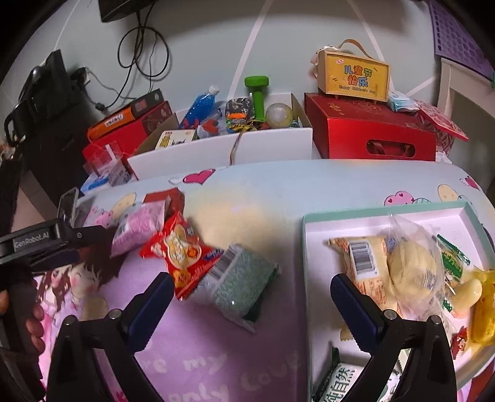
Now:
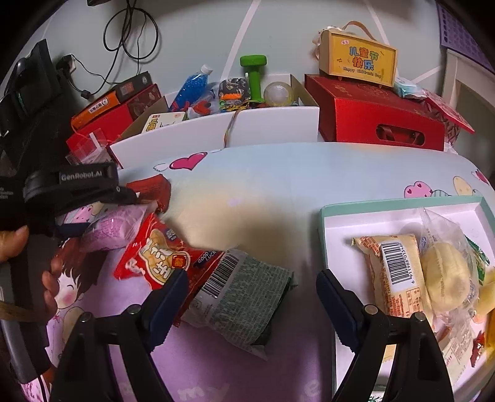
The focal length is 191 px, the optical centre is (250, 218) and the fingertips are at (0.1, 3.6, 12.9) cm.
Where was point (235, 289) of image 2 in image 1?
[233, 274]
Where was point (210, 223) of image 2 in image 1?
[217, 227]
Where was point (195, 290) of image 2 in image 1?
[202, 276]
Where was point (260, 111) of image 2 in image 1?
[261, 134]
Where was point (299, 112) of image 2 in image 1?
[294, 134]
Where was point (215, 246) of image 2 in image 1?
[221, 245]
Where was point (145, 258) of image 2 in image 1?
[168, 245]
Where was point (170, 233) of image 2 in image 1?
[190, 230]
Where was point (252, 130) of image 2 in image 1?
[254, 150]
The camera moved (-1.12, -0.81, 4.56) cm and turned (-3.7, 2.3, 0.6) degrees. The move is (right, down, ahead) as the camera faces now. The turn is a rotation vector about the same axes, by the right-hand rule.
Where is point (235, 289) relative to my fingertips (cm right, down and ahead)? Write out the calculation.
In image 1: (233, 274)
Lens distortion: small
With the camera's turn undone = (233, 274) rotated by (3.7, -2.3, -0.6) degrees = (226, 261)
Disparity in y = 261 − 289 = -28 px
Pixels from centre = 261 − 218 = 43 px
Depth = (focal length × move down − pixels from centre × move ahead) ÷ disparity = (191 × (-0.81) − 43 × 4.56) ÷ (-28) = (-154.71 − 196.08) ÷ (-28) = -350.79 ÷ (-28) = 12.5 cm
Right of the camera ≈ -1.1 cm
Down from the camera ≈ 4.9 cm
Offset = (right, down, depth) − fingertips = (-1.1, 4.9, 12.5) − (0.1, 3.6, 12.9) = (-1.2, 1.3, -0.4) cm
Between the fingers? maybe
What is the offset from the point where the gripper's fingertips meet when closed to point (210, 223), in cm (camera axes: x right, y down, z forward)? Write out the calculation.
In image 1: (217, 227)
Lens distortion: small
With the camera's turn undone = (217, 227) rotated by (3.7, -2.3, -0.6) degrees = (209, 215)
Disparity in y = 215 − 223 = -8 px, too small to triangulate
Estimated depth ≈ 18.6 cm
Right of the camera ≈ -4.0 cm
Down from the camera ≈ 0.6 cm
Offset = (right, down, depth) − fingertips = (-4.0, 0.6, 18.6) − (0.1, 3.6, 12.9) = (-4.1, -3.0, 5.7) cm
Between the fingers? no
